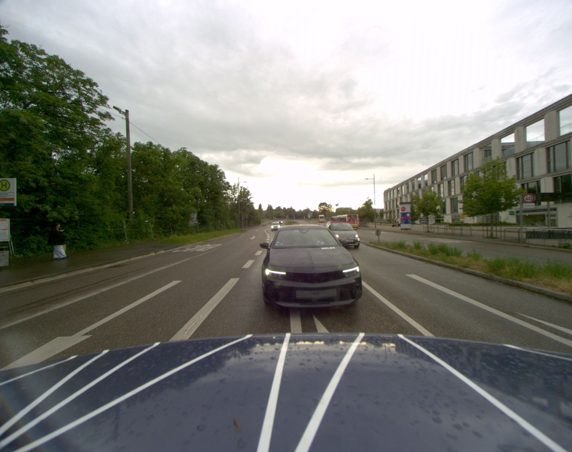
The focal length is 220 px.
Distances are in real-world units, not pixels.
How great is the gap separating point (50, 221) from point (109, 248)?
4.42 metres

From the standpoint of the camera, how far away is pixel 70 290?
248 inches

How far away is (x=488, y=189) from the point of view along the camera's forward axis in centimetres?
1726

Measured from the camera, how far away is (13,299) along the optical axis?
5.88 meters

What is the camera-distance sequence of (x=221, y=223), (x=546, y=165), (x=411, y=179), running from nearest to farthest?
(x=546, y=165) < (x=221, y=223) < (x=411, y=179)

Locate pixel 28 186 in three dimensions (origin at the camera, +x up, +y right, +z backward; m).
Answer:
(1.89, -12.20, -10.51)

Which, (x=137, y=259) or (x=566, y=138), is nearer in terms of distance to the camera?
(x=137, y=259)

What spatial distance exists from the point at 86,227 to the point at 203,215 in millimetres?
19184

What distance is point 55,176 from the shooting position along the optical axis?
12062 mm

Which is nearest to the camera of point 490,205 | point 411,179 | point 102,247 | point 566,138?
point 102,247

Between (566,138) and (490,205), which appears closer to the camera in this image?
(490,205)

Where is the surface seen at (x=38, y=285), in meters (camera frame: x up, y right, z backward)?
(-1.83, -7.63, -6.84)

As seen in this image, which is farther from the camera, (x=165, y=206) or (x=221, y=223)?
(x=221, y=223)

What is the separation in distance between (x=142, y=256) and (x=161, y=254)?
4.92 ft

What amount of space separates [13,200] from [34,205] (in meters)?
4.87

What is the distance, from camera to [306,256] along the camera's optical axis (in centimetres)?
437

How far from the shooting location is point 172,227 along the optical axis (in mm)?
24790

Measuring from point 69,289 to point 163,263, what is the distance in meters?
3.78

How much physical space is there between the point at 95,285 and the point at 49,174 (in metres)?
9.73

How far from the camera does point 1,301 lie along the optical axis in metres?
5.68

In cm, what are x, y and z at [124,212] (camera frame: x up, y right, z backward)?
(124, -1448, -1980)

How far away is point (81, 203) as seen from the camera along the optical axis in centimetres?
1311

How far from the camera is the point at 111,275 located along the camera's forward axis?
8.12 meters
